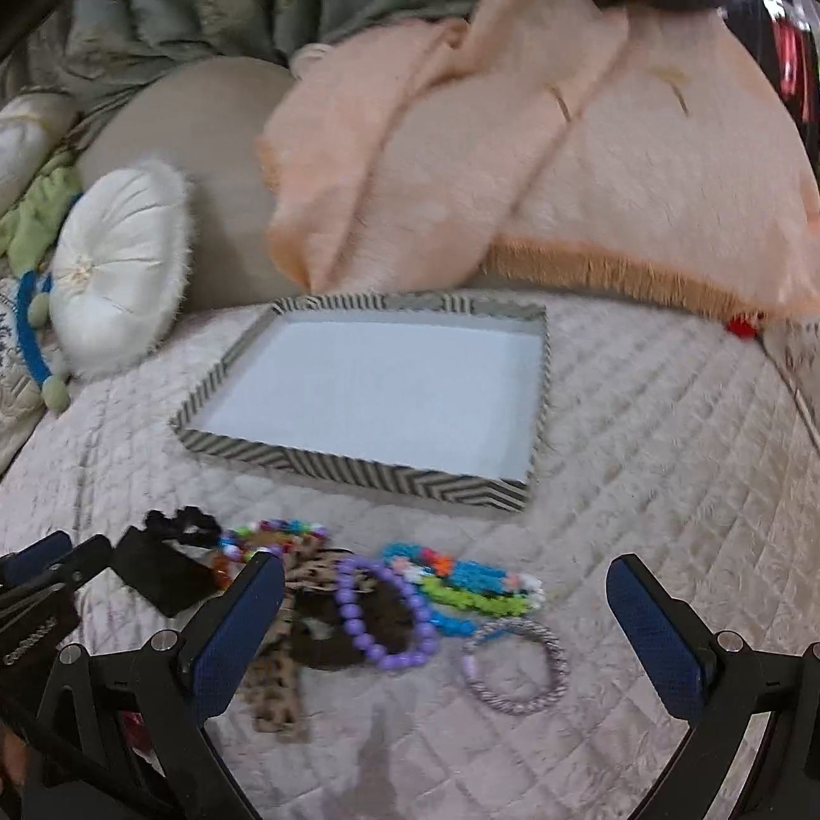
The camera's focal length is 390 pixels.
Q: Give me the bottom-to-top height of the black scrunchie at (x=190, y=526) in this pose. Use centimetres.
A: 3.4 cm
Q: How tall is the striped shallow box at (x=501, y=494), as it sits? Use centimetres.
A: 3.3 cm
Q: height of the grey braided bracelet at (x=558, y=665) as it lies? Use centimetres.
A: 1.9 cm
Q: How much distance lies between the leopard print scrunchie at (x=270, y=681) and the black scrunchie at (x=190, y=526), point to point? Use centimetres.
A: 15.6 cm
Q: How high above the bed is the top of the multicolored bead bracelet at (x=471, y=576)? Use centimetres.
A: 2.0 cm
